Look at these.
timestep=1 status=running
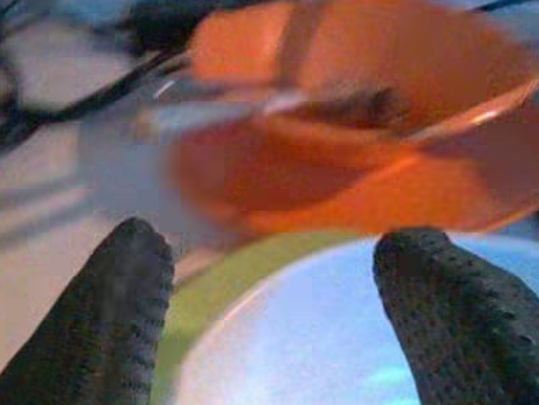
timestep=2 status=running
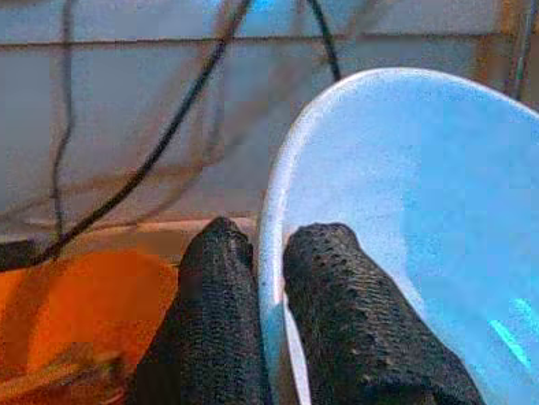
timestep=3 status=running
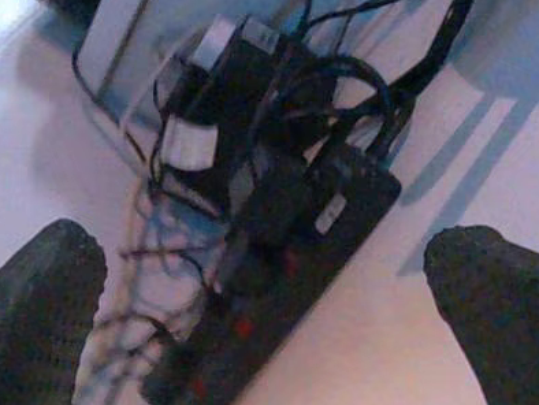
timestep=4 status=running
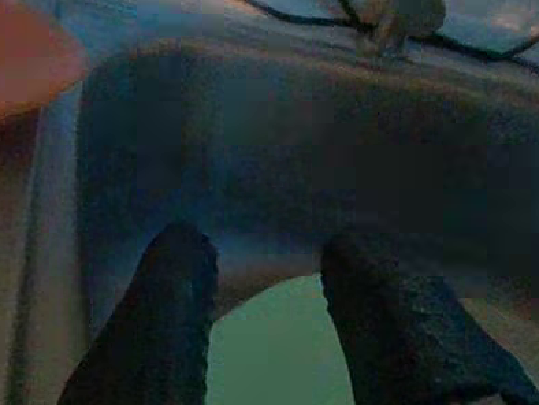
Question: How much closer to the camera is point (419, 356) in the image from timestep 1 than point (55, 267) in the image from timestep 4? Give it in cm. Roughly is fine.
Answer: 6 cm

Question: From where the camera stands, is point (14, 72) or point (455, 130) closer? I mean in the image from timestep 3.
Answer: point (455, 130)

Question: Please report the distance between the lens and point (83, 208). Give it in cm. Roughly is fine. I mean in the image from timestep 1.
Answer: 32 cm

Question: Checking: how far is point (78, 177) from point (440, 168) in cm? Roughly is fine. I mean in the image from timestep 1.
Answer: 22 cm

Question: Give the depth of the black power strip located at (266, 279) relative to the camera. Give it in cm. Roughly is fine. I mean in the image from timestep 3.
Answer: 36 cm

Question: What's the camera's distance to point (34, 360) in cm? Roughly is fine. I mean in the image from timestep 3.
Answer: 7 cm

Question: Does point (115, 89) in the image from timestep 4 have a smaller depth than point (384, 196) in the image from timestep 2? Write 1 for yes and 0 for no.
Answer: 0

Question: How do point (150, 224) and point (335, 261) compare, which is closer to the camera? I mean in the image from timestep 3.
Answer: point (335, 261)

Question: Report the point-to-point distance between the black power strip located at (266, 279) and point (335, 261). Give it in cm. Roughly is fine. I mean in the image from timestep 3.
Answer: 5 cm

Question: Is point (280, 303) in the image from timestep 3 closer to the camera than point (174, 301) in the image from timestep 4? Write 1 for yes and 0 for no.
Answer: 0

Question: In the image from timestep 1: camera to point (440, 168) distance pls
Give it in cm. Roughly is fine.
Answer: 34 cm

